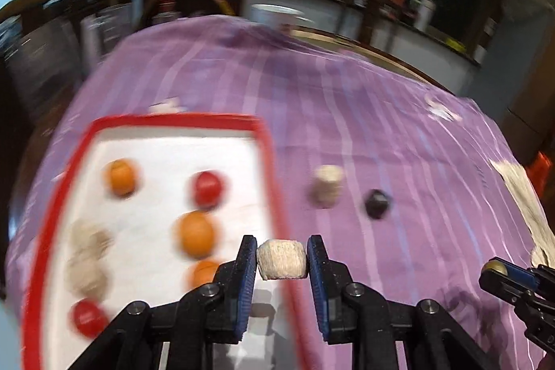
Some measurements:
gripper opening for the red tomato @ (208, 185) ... 1 in
